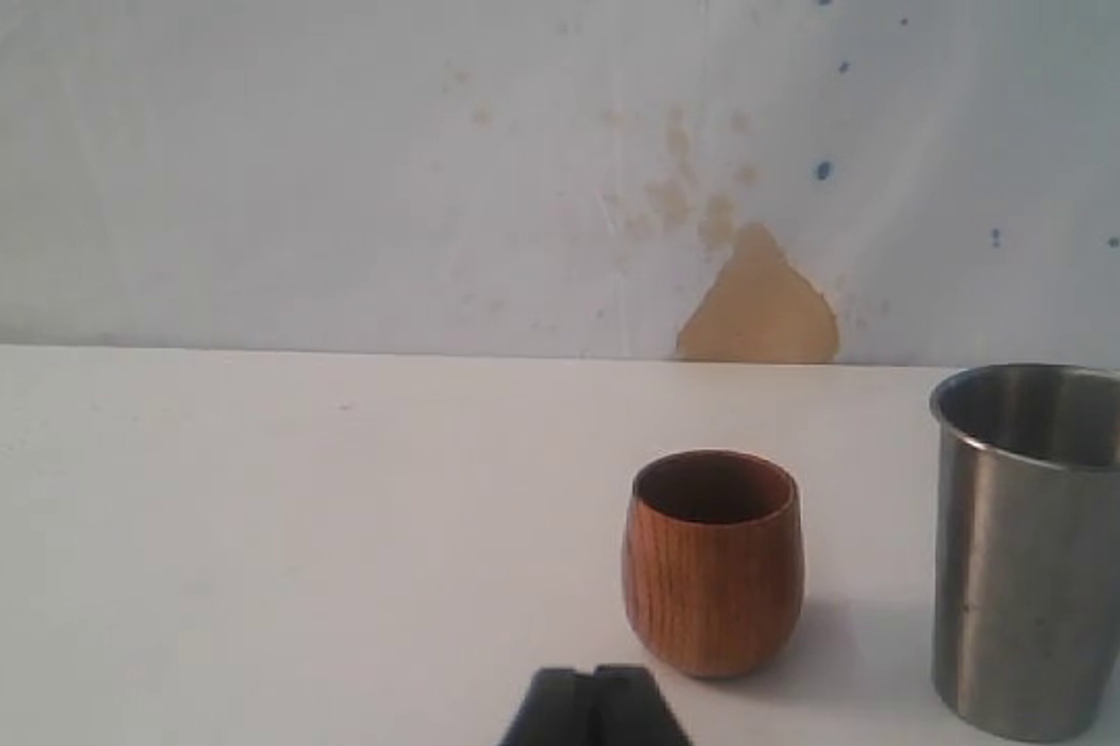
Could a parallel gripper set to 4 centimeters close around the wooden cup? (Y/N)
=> N.
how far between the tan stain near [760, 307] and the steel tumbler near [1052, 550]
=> About 36.3 centimeters, straight-line.
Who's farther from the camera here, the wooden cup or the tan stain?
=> The more distant is the tan stain.
